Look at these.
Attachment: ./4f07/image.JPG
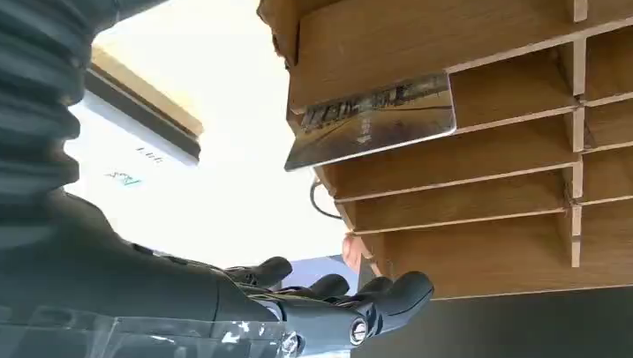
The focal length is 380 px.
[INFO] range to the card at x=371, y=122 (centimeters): 13
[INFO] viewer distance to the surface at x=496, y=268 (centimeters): 21
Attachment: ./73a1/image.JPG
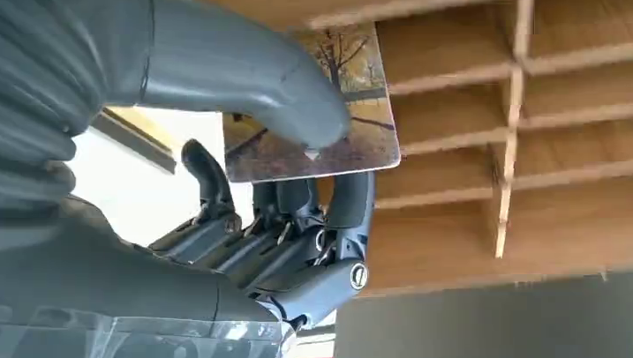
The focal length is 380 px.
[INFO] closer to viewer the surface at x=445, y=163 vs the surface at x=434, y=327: surface at x=445, y=163
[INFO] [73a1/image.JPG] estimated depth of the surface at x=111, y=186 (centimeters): 32
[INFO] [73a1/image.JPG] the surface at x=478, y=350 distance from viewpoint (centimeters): 26
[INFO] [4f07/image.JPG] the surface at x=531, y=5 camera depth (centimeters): 13
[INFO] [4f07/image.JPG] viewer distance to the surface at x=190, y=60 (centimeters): 25
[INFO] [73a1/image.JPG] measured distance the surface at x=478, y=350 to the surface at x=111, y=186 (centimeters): 31
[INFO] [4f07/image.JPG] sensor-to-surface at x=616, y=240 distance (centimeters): 19
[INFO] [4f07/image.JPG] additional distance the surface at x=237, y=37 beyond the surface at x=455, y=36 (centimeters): 10
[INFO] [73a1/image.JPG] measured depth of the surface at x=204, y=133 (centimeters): 31
